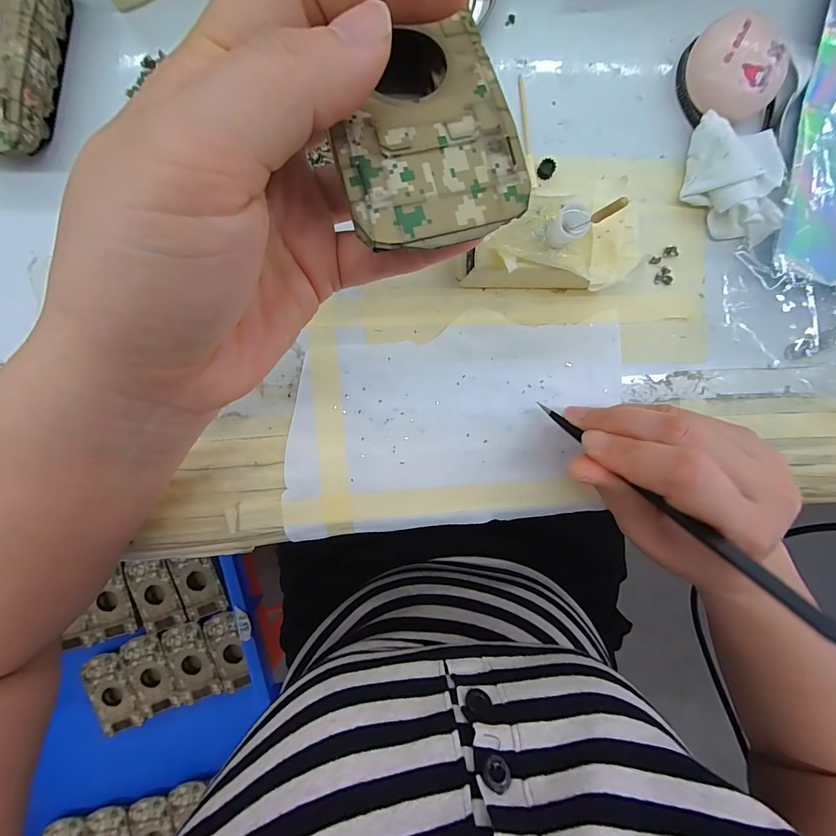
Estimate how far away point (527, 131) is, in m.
0.203
